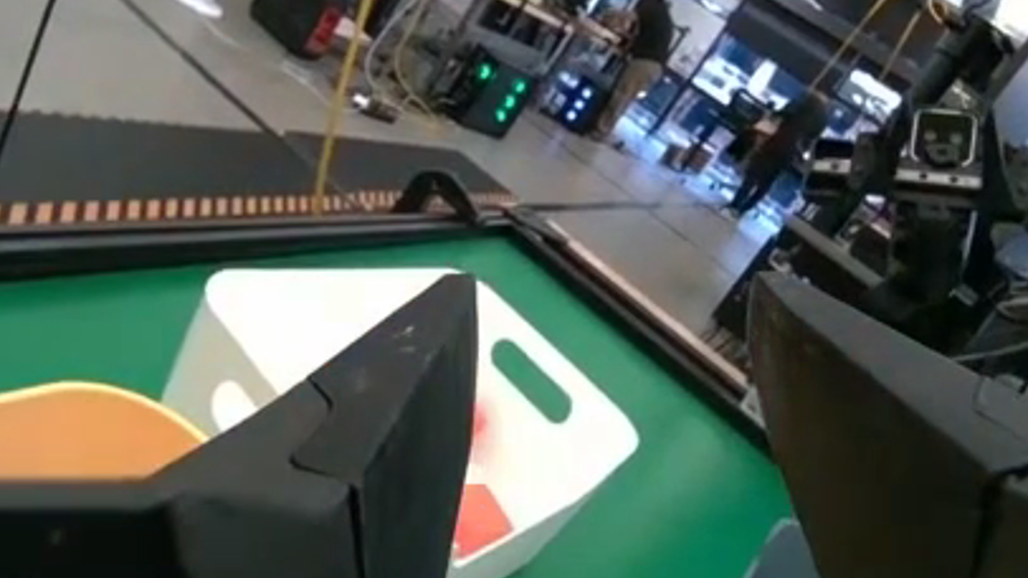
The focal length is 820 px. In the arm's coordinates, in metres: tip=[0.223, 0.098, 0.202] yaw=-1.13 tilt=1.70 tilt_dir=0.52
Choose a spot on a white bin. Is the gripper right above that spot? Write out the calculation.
White bin: pixel (282, 320)
Going straight down, the gripper lands: below the picture
Gap right in the picture ≈ -0.053 m
Gap up in the picture ≈ 0.224 m
Picture right, in the arm's axes = (cos(yaw), sin(yaw)) = (cos(-1.13), sin(-1.13)) = (0.427, -0.904)
Picture up, in the arm's axes = (-sin(yaw), cos(yaw)) = (0.904, 0.427)
Move = gap right · picture right + gap up · picture up = -0.053 · (0.427, -0.904) + 0.224 · (0.904, 0.427) = (0.180, 0.144) m
Goal = tip + move = (0.223, 0.098) + (0.180, 0.144) = (0.403, 0.242) m
Distance to move = √(0.180² + 0.144²) = 0.231 m
Lined up (within 0.02 m)? 0.231 ≥ 0.02, so no
